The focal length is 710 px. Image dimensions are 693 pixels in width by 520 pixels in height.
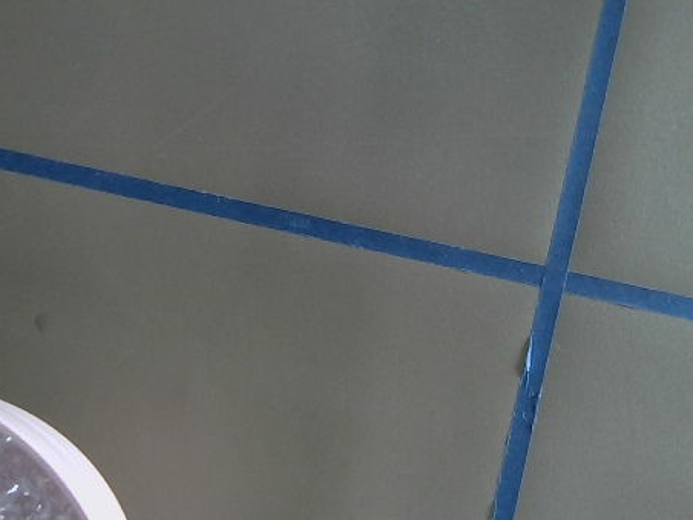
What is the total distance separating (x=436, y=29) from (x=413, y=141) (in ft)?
0.180

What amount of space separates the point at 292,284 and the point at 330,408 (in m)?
0.061

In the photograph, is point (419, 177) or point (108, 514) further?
point (419, 177)

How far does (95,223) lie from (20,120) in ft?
0.207

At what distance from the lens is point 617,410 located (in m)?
0.327

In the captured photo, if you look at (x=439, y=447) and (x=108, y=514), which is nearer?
(x=108, y=514)

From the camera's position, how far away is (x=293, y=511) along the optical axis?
329mm

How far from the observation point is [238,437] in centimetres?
33.2

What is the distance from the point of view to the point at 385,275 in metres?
0.335

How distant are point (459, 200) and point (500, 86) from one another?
0.057 meters

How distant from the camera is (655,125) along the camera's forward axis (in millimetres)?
335

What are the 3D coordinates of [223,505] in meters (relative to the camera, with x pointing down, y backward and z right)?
(0.115, -0.330, -0.058)

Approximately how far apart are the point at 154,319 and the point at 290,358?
6.8 centimetres

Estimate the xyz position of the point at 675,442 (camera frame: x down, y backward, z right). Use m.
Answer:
(0.084, -0.326, 0.151)

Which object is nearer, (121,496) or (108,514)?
(108,514)

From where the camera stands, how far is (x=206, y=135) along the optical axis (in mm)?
342

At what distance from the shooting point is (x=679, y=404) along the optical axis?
32.7 cm

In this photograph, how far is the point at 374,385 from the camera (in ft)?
1.088

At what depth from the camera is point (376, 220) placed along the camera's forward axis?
0.337m

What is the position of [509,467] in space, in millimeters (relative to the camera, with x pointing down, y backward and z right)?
(96, -327, 76)

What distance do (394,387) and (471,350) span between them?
0.130 ft
